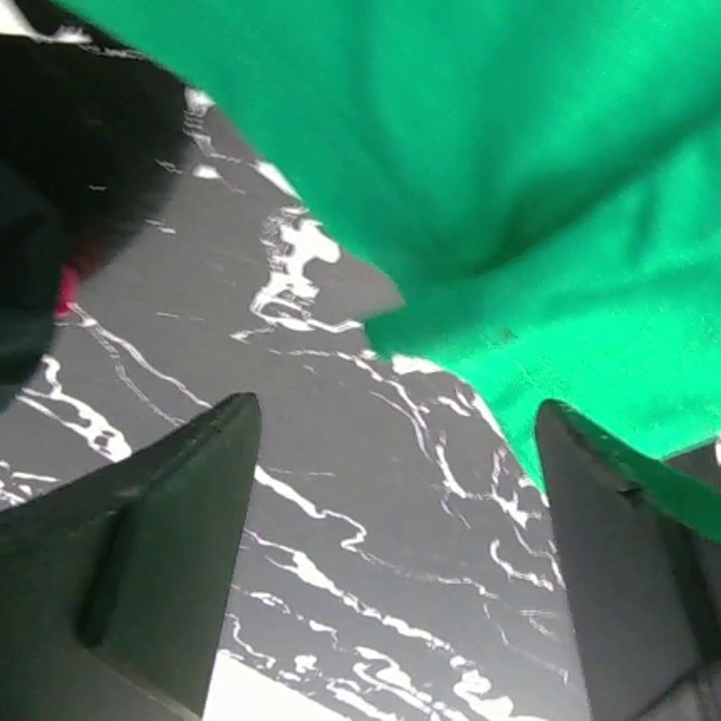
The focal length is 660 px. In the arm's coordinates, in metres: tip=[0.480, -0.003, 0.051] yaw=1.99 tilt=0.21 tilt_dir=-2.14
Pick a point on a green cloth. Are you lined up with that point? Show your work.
Green cloth: pixel (629, 150)
Going straight down, the gripper lands at: (414, 319)
Error right in the image ~ 0.042 m
Error up in the image ~ 0.056 m
Image right, in the arm's axes = (cos(yaw), sin(yaw)) = (cos(1.99), sin(1.99)) = (-0.407, 0.913)
Image up, in the arm's axes = (-sin(yaw), cos(yaw)) = (-0.913, -0.407)
Move = error right * image right + error up * image up = 0.042 * (-0.407, 0.913) + 0.056 * (-0.913, -0.407) = (-0.068, 0.016) m
New position = tip + move = (0.480, -0.003) + (-0.068, 0.016) = (0.412, 0.013) m
Length of the move = sqrt((-0.068)**2 + 0.016**2) = 0.070 m
Lined up (within 0.02 m)? 0.070 >= 0.02, so no
